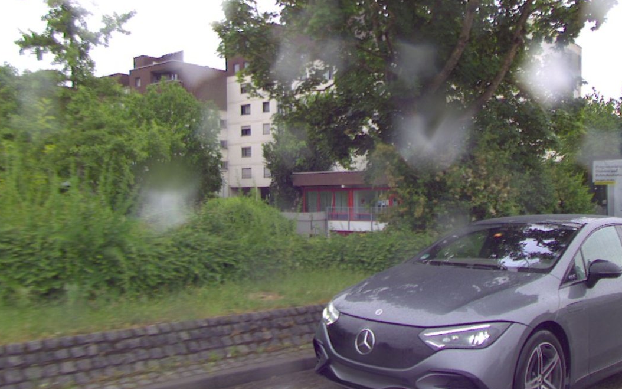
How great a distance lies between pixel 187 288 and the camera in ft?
25.7

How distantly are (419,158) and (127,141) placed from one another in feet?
29.2

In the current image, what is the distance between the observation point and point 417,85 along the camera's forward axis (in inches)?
423

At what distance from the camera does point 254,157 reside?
252ft

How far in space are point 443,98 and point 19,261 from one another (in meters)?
8.77

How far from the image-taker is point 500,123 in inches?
489

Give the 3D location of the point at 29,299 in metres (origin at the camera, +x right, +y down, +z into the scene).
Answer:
(-3.01, 1.08, 6.26)

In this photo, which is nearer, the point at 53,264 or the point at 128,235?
the point at 53,264

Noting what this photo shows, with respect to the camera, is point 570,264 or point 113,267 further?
point 113,267

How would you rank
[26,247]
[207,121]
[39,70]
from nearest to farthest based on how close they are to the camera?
[26,247] < [39,70] < [207,121]

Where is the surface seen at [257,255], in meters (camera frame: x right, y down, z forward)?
(-0.82, 0.90, 8.94)

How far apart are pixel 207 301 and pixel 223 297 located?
30 cm

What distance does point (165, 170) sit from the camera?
50.5 meters

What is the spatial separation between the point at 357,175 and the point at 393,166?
62.5 inches

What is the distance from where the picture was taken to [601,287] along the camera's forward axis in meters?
4.73

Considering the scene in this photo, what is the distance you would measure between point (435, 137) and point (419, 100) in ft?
3.24

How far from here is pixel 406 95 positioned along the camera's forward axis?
11790 mm

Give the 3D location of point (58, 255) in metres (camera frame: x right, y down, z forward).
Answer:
(-2.84, 0.66, 6.57)

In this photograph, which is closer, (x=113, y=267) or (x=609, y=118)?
(x=113, y=267)

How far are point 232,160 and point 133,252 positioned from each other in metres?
72.9

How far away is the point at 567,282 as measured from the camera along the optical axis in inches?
174

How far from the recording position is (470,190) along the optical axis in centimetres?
1045

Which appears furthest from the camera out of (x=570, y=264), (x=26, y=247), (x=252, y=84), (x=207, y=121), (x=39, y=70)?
(x=207, y=121)
